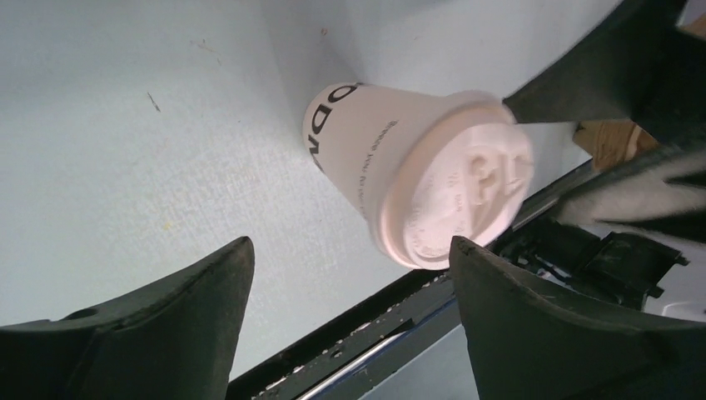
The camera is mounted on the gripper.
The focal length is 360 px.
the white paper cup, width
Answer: 3.2 inches
